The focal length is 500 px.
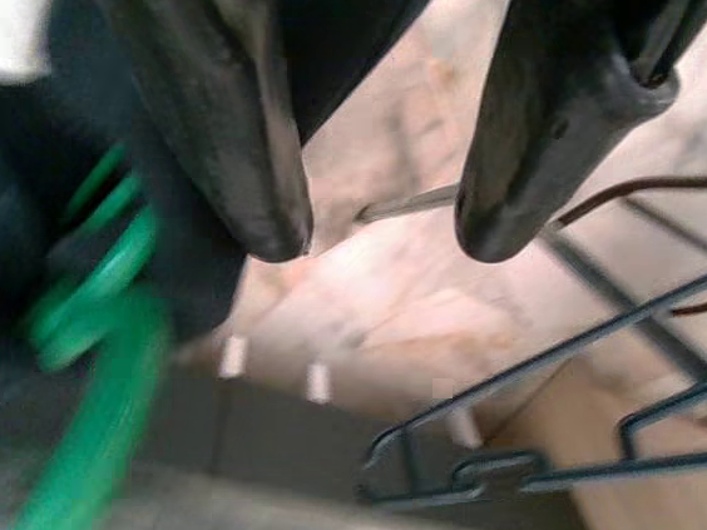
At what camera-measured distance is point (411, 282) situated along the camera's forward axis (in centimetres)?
97.6

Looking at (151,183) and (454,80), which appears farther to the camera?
(454,80)

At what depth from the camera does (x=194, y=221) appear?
0.08 m

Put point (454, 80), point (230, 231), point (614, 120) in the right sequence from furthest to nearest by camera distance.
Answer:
point (454, 80), point (230, 231), point (614, 120)

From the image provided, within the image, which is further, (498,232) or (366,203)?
(366,203)

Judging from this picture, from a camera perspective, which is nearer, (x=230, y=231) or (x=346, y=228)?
(x=230, y=231)

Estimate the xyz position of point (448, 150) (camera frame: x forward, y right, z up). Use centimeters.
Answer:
(85.1, 16.1, 19.4)

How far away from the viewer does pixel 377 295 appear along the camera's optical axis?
3.241 feet

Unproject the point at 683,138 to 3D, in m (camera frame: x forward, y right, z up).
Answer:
(0.846, 0.573, 0.220)

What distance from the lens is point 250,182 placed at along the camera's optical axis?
71 mm

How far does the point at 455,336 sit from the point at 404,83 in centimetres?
52.7

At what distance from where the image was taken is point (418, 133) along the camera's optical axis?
83.5 centimetres

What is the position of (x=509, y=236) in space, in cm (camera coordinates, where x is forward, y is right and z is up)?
(8.8, 2.8, 0.5)

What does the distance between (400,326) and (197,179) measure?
976 mm

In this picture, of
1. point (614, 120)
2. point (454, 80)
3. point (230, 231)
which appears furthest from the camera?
point (454, 80)

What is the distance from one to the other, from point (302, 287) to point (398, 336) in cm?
23.2

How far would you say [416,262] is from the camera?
3.127ft

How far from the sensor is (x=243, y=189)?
0.07 meters

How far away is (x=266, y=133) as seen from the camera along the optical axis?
64 mm

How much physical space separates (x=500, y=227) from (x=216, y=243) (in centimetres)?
4.9

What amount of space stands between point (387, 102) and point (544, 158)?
0.78 m

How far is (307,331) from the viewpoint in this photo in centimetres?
102.5

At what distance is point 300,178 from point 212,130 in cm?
2.2
